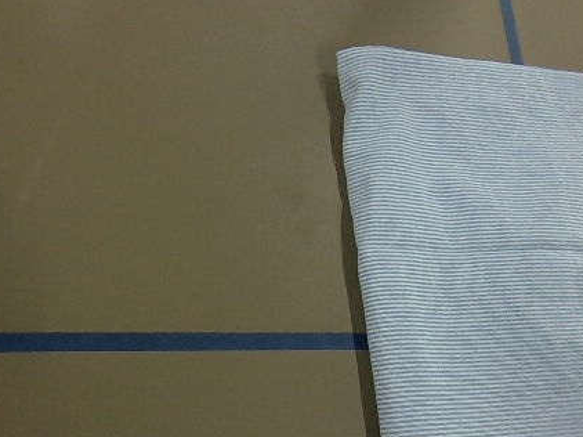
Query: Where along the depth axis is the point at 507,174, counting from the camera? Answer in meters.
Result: 0.432 meters
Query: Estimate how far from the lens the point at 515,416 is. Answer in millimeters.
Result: 373 millimeters
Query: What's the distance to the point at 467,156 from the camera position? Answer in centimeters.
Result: 42.8 centimeters
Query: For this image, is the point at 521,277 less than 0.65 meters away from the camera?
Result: yes
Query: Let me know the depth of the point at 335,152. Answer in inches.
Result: 16.0 inches
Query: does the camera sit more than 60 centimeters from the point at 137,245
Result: no
